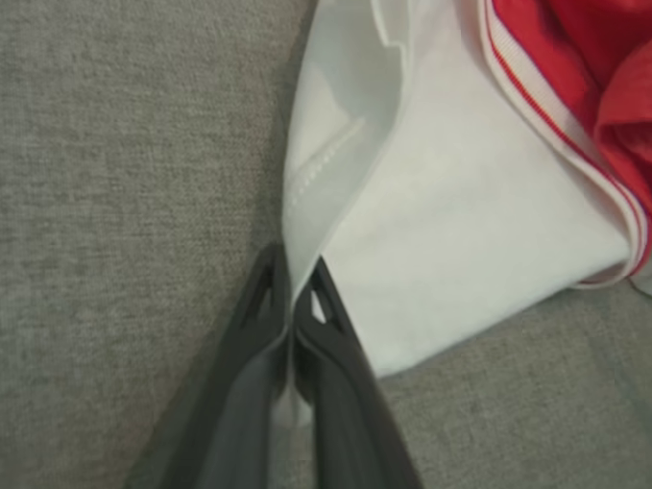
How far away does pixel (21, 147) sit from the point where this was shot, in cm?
8.5
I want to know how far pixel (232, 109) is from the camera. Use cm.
11.9
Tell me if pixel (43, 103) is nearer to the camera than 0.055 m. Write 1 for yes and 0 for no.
0
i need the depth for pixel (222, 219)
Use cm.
10.4
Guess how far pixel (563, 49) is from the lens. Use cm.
21.5
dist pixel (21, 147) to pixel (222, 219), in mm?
42
